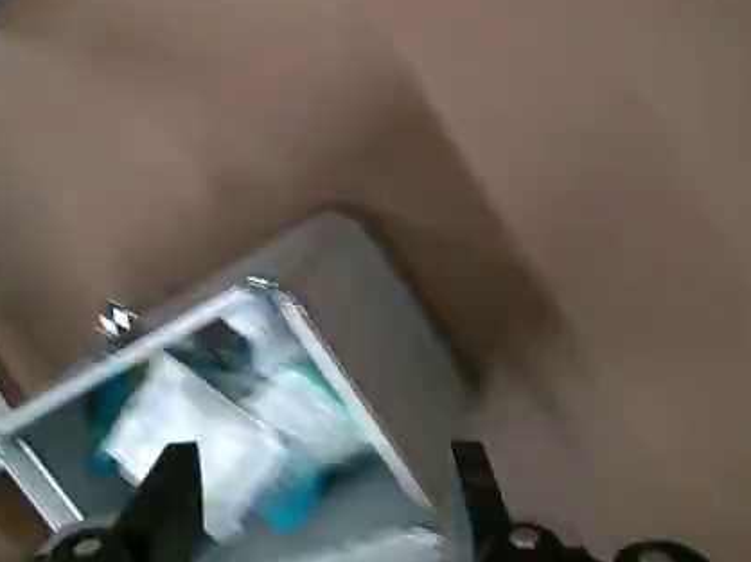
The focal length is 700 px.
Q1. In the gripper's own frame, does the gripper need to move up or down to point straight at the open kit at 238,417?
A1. Shift down.

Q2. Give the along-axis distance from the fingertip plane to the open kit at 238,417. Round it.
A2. Estimated 0.26 metres.

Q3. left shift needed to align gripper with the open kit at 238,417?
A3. Yes

